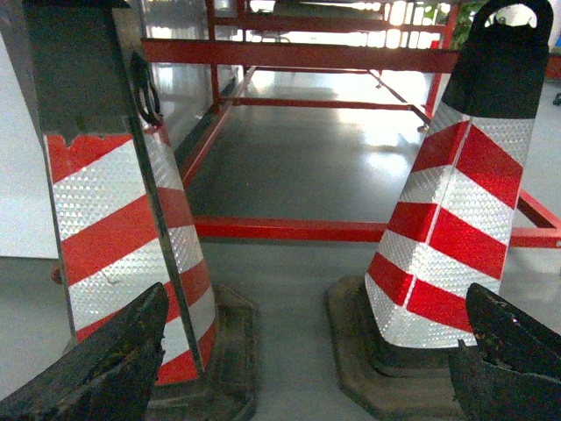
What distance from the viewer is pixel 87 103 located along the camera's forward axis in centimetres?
38.0

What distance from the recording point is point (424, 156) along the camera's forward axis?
585mm

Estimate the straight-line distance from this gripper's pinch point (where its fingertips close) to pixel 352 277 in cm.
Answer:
82.9

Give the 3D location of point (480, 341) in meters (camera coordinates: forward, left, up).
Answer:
(0.090, -0.049, -0.031)

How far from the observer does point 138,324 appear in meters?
0.085

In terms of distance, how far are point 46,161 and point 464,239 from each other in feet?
1.903

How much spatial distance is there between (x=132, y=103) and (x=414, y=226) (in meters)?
0.451

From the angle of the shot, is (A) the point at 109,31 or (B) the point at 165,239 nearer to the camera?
(A) the point at 109,31

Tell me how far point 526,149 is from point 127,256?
22.38 inches

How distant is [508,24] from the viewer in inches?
18.82

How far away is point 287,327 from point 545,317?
0.625 meters

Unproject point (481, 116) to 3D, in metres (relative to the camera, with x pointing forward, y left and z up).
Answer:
(0.480, -0.263, 0.141)

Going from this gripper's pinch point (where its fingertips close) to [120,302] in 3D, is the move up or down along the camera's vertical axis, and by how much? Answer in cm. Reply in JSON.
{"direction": "down", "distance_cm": 9.2}

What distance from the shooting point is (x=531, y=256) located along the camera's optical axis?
1.066 m

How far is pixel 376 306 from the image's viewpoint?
69.7 cm

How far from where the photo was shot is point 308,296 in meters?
0.892

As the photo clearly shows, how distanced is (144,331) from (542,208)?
4.073ft

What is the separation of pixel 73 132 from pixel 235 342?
47.4 cm

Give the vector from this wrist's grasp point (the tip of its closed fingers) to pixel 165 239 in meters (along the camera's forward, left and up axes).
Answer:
(0.359, 0.168, -0.003)

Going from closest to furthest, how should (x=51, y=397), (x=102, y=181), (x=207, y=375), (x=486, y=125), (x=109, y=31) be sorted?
1. (x=51, y=397)
2. (x=109, y=31)
3. (x=102, y=181)
4. (x=486, y=125)
5. (x=207, y=375)

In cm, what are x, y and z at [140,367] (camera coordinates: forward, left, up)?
(7.7, 3.2, -3.3)

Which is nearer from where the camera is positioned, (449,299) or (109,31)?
(109,31)

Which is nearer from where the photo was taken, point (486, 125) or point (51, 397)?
point (51, 397)

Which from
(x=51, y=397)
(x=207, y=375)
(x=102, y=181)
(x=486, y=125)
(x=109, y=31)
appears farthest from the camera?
(x=207, y=375)

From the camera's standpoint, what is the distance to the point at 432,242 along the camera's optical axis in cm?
55.7

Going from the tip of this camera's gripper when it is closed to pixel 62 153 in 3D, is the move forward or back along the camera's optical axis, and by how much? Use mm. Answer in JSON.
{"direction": "forward", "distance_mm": 297}

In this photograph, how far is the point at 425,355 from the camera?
25.82 inches
